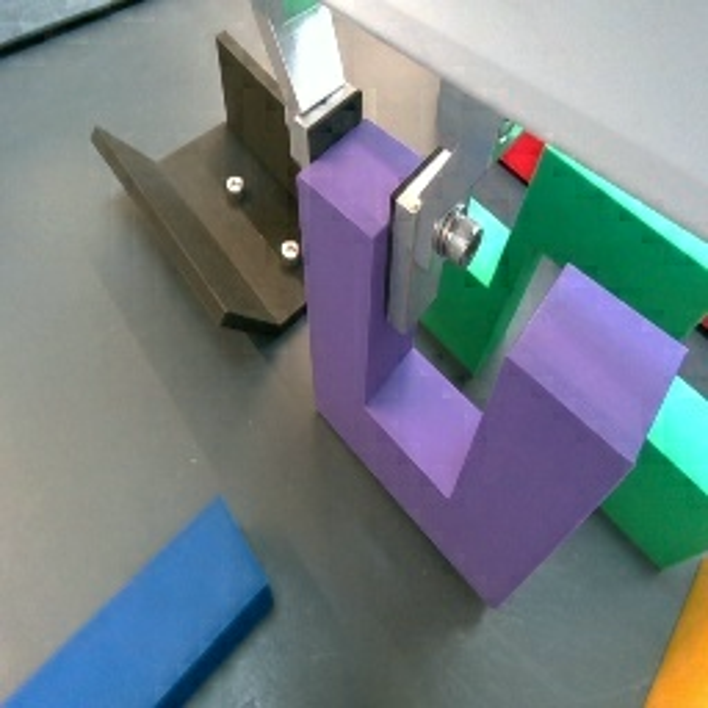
1. How far from the surface at (308, 579) is the surface at (117, 341)?
About 130 millimeters apart.
2. Depth to the surface at (258, 106), please.
Roughly 240 millimeters from the viewpoint.
3. How much distance separates the camera from the surface at (117, 341)?
It's roughly 216 millimeters from the lens.
4. What's the z-distance of the surface at (117, 134) from the camera?
It's about 279 millimeters away.
